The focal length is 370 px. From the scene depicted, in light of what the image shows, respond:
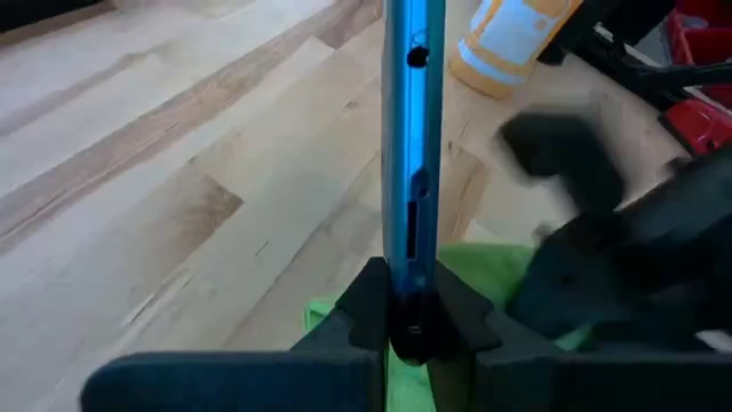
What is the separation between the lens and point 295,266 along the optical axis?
232mm

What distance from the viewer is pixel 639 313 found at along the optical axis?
0.534ft

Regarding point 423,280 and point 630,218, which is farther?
point 630,218

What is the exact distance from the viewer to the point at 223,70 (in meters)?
0.301

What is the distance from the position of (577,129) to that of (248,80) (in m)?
0.254

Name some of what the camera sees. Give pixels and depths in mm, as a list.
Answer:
- blue strip (413, 136): 77 mm

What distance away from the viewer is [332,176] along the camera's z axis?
0.280 m

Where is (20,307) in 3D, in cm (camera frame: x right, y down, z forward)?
(-16.6, 4.6, 17.4)

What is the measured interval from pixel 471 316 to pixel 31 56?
32.9 centimetres

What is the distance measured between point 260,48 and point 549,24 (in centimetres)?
26.9

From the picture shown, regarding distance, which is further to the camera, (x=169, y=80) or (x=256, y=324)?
(x=169, y=80)

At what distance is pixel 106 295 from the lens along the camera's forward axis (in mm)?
188

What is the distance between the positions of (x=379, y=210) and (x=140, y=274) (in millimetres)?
157

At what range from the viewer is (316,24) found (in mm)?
379

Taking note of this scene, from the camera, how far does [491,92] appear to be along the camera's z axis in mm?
407

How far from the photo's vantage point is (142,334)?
0.185 meters

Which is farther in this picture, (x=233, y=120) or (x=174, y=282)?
(x=233, y=120)

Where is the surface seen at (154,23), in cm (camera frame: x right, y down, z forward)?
(-17.8, -15.4, 30.4)
